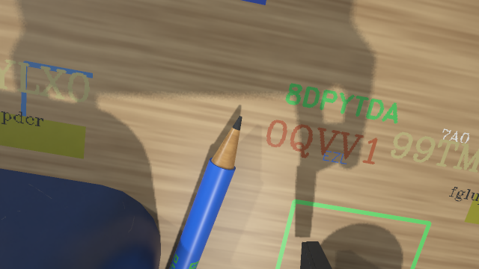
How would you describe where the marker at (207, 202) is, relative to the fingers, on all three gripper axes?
Left by 0 centimetres, up by 2 centimetres and forward by 0 centimetres
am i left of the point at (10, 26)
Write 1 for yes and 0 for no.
0
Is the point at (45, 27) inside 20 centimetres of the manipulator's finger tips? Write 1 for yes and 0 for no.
1
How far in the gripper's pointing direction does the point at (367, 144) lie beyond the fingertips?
About 1 centimetre
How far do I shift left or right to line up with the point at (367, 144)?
Right by 6 centimetres
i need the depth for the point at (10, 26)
About 12 centimetres
